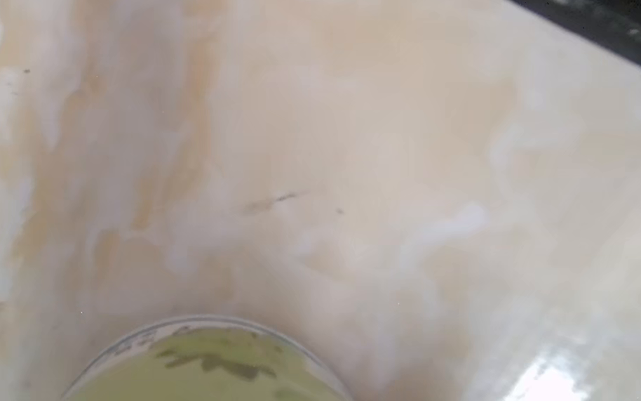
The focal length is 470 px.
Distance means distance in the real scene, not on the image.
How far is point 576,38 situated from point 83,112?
0.113 m

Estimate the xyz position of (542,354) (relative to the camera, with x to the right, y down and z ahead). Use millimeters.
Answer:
(43, 29, 111)

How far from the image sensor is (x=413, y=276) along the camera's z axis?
11.1 centimetres

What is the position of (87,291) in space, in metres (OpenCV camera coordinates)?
(-0.059, 0.022, 0.110)

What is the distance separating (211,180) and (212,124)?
0.042ft

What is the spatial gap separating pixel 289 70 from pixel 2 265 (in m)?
0.089

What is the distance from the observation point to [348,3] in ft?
0.376

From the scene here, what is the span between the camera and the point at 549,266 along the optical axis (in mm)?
112

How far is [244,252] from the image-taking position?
11.1 cm

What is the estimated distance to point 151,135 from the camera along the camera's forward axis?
112mm

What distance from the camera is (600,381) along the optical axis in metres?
0.110

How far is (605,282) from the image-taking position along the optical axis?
0.112 meters

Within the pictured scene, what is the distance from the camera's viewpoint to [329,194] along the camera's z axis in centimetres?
11.2

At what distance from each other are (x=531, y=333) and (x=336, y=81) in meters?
0.064

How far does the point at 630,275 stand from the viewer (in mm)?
112

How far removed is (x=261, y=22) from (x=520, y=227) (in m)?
0.071

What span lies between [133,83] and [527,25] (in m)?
0.090

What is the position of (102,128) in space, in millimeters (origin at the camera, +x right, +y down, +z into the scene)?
(-56, -18, 112)
